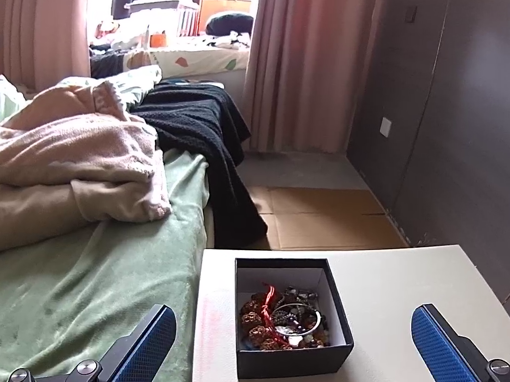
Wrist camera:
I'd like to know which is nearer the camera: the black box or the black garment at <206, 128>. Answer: The black box
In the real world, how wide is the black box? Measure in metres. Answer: 0.105 m
